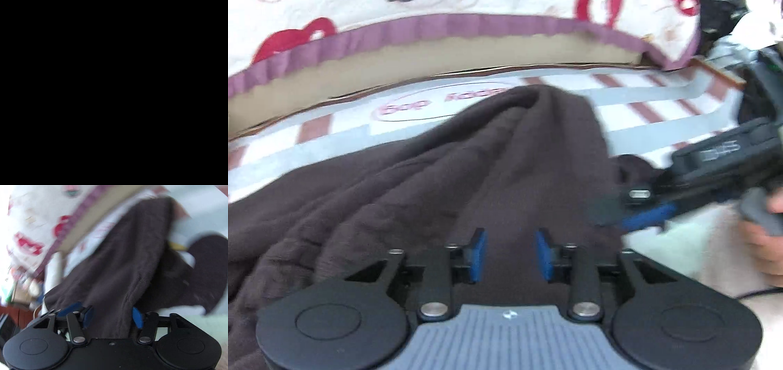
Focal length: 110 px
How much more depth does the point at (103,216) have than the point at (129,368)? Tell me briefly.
Depth difference is 41.4 cm.
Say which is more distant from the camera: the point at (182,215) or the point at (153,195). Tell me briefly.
It would be the point at (153,195).
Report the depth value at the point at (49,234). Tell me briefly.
Roughly 52.7 cm.
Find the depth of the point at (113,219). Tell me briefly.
It's about 38.7 cm away.
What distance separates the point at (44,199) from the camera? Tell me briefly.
About 32.9 cm from the camera.
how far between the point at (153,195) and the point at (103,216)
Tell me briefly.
Roughly 25.2 cm in a straight line.
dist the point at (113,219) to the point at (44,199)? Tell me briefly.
Just about 33.3 cm.
